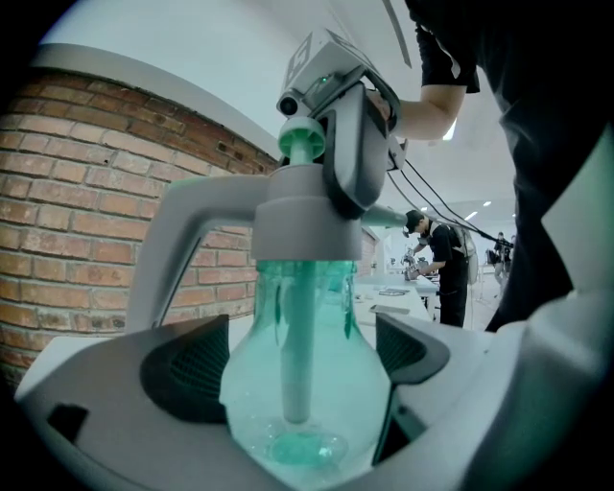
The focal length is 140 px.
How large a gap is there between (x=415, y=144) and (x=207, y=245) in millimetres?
3236

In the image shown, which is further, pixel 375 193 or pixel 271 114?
pixel 271 114

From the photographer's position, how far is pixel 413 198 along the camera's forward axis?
2782 millimetres

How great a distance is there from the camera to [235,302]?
1.526 ft

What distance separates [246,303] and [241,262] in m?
0.157

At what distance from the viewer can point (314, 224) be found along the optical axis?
0.206 ft

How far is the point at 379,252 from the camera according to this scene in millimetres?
2772

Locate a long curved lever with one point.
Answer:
[162,259]

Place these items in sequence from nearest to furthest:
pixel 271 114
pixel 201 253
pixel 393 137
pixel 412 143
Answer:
pixel 393 137
pixel 201 253
pixel 271 114
pixel 412 143

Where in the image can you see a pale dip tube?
[293,344]

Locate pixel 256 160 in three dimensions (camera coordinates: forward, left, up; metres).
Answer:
(0.572, 0.215, 0.378)

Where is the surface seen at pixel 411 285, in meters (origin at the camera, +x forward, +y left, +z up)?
(1.055, -0.906, -0.340)

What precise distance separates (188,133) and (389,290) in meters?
1.289

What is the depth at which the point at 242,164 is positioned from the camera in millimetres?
514

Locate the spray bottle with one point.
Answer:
(320, 336)

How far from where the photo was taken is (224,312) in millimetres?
425

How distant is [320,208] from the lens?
6.3 centimetres

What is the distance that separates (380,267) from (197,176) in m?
3.062

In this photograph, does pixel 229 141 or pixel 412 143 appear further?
pixel 412 143

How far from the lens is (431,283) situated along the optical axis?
108.6 cm
